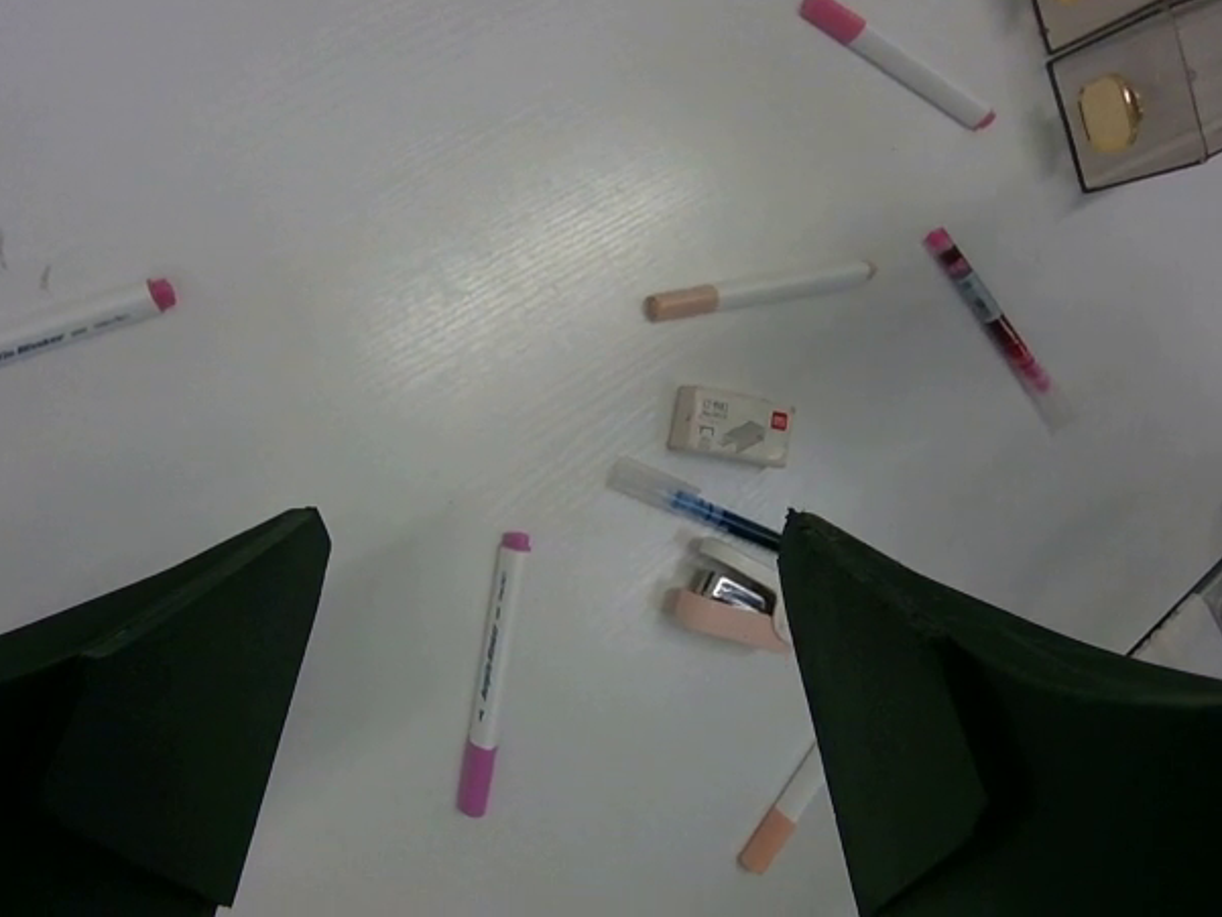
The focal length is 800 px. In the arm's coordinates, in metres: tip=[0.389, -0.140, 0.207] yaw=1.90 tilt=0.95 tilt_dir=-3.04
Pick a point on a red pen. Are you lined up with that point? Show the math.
Red pen: pixel (1031, 377)
Spot straight below the gripper: (425, 494)
Error right in the picture ≈ 0.335 m
Error up in the picture ≈ 0.058 m
Picture right, in the arm's axes = (cos(yaw), sin(yaw)) = (cos(1.90), sin(1.90)) = (-0.323, 0.946)
Picture up, in the arm's axes = (-sin(yaw), cos(yaw)) = (-0.946, -0.323)
Move = error right × picture right + error up × picture up = 0.335 × (-0.323, 0.946) + 0.058 × (-0.946, -0.323) = (-0.163, 0.298) m
Goal = tip + move = (0.389, -0.140) + (-0.163, 0.298) = (0.226, 0.158) m
Distance to move = √((-0.163)² + 0.298²) = 0.340 m
Lined up (within 0.02 m)? 0.340 ≥ 0.02, so no
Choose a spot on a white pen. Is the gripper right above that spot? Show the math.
White pen: pixel (133, 306)
Spot straight below the gripper: (425, 494)
Error right in the picture ≈ -0.109 m
Error up in the picture ≈ 0.072 m
Picture right, in the arm's axes = (cos(yaw), sin(yaw)) = (cos(1.90), sin(1.90)) = (-0.323, 0.946)
Picture up, in the arm's axes = (-sin(yaw), cos(yaw)) = (-0.946, -0.323)
Move = error right × picture right + error up × picture up = -0.109 × (-0.323, 0.946) + 0.072 × (-0.946, -0.323) = (-0.033, -0.126) m
Goal = tip + move = (0.389, -0.140) + (-0.033, -0.126) = (0.356, -0.266) m
Distance to move = √((-0.033)² + (-0.126)²) = 0.130 m
Lined up (within 0.02 m)? 0.130 ≥ 0.02, so no
